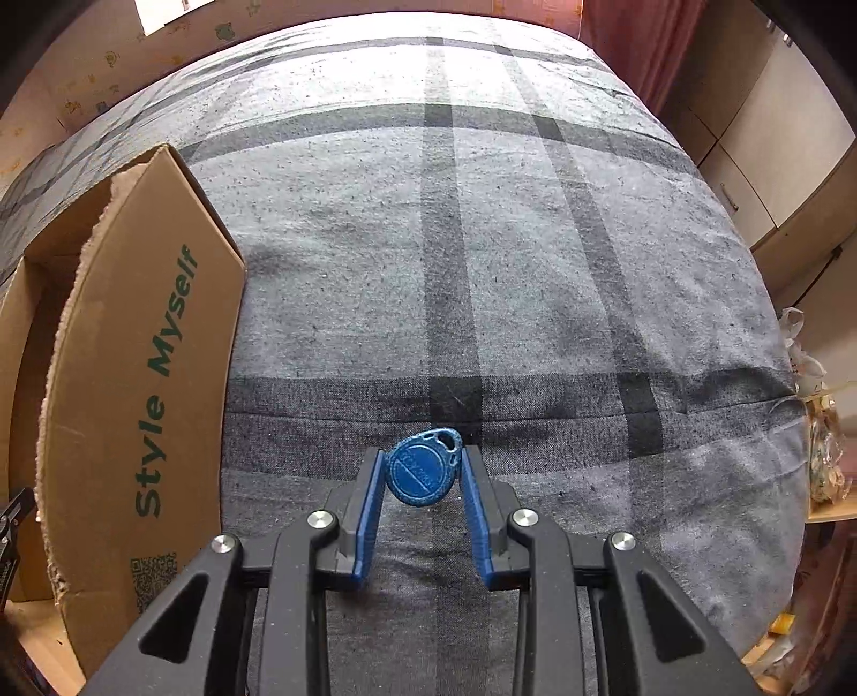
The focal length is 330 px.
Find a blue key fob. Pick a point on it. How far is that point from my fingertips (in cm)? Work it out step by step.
Where the fingertips would meet: at (425, 463), depth ≈ 12.9 cm
Blue key fob: at (422, 474), depth ≈ 11.6 cm
Forward = object depth − fingertip depth = 11.6 − 12.9 = -1.3 cm
Right of the fingertips ≈ -0.1 cm
Down from the fingertips ≈ 0.1 cm
Straight-line distance = √(forward² + right² + down²) = √((-1.3)² + (-0.1)² + 0.1²) = 1.3 cm
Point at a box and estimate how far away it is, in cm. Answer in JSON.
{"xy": [144, 375], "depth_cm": 10.1}
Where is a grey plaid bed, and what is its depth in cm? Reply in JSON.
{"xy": [482, 268], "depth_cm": 19.9}
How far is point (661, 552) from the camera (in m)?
0.14
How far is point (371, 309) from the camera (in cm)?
18.9
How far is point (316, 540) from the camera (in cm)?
6.9
